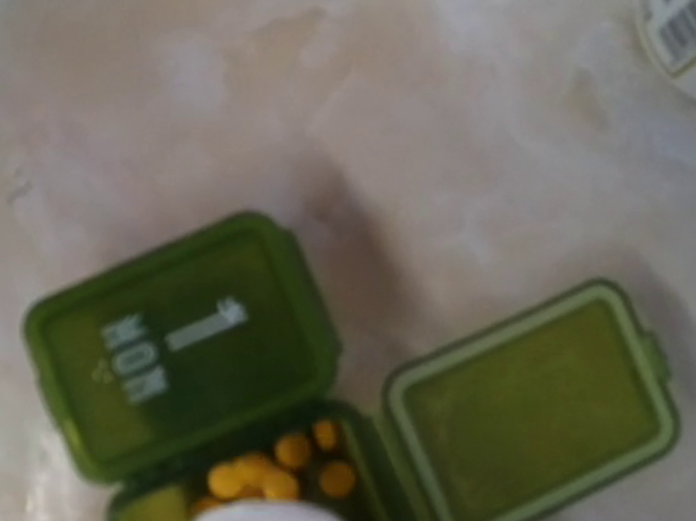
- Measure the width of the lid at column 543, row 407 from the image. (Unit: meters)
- 0.028 m.
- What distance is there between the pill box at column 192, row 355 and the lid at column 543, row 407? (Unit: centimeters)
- 5.1 cm.
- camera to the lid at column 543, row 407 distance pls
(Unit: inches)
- 4.3 in.
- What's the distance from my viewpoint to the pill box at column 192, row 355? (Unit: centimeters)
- 10.8 cm.
